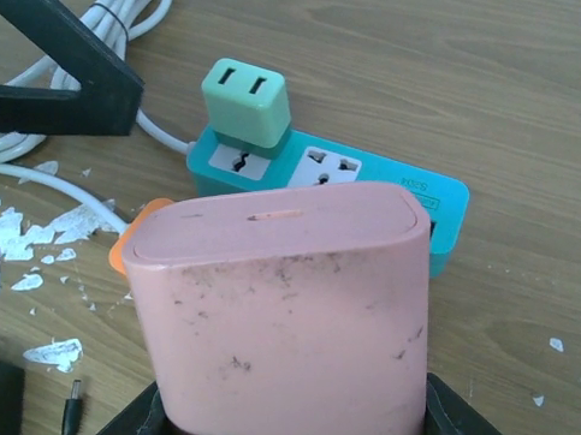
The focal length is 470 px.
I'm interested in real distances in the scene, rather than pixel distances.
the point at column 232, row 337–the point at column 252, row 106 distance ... 191mm.
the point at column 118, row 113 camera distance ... 120mm.
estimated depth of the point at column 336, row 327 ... 61mm.
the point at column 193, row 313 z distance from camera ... 61mm.
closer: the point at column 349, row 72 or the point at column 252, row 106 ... The point at column 252, row 106.
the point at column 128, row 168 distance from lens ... 316mm.
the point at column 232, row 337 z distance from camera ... 62mm.
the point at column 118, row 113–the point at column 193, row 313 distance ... 77mm.
